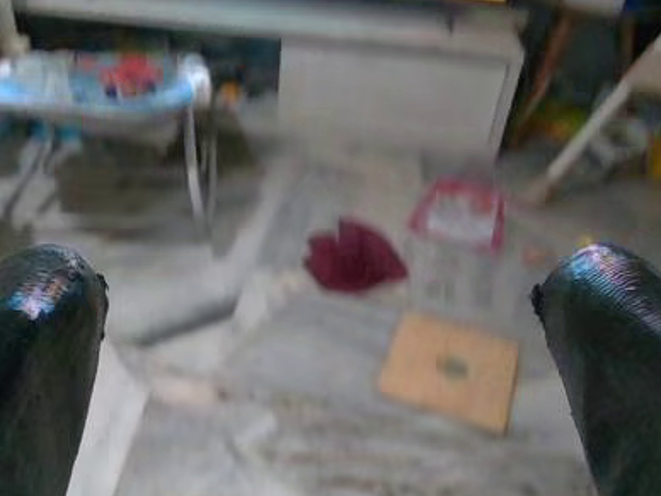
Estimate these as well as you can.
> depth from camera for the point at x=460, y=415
1.09 m
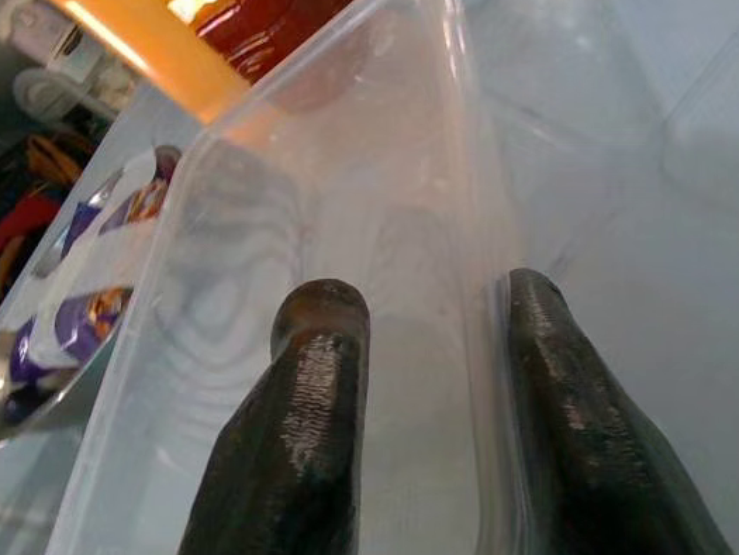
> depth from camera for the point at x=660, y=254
0.12 m
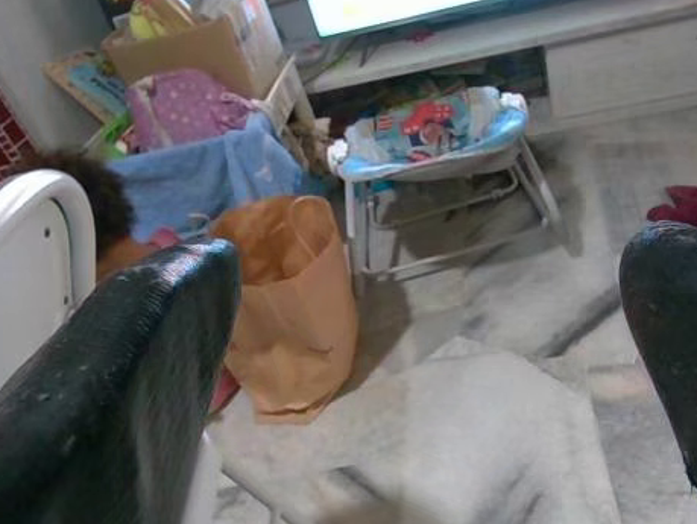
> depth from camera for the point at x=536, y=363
1.06 m
